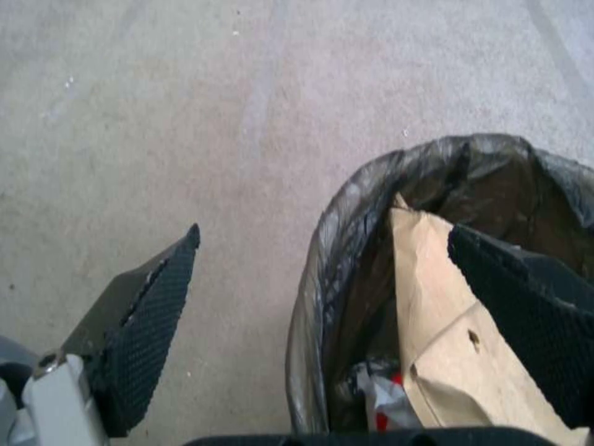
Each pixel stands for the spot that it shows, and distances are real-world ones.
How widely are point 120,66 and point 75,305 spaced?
444 millimetres

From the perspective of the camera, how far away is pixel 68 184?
50.4cm

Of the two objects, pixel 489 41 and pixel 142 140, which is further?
pixel 489 41

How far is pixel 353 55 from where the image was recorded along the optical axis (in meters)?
0.742

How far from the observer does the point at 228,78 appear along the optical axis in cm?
67.1

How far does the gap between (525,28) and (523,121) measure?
0.342m

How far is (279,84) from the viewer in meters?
0.675

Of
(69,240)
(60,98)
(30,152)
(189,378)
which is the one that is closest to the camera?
(189,378)

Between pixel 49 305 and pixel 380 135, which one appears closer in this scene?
pixel 49 305

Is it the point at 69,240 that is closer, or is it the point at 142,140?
the point at 69,240

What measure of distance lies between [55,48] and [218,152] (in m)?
0.476

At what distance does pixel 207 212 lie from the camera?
1.619 ft

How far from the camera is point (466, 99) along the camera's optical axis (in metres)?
0.684

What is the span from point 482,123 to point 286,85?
0.430 m

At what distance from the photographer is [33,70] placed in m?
0.647

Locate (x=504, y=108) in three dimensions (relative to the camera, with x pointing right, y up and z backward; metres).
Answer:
(0.466, 0.199, -0.674)

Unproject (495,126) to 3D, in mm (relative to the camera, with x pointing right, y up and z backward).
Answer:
(425, 161, -643)

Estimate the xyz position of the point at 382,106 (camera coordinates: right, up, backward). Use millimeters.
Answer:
(184, 196, -655)

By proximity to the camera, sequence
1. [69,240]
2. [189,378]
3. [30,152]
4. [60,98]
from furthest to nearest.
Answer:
[60,98] → [30,152] → [69,240] → [189,378]

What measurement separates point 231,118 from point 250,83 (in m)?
0.098

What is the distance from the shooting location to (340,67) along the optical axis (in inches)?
28.14

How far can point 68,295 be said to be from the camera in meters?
0.413

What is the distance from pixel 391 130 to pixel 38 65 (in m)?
0.774
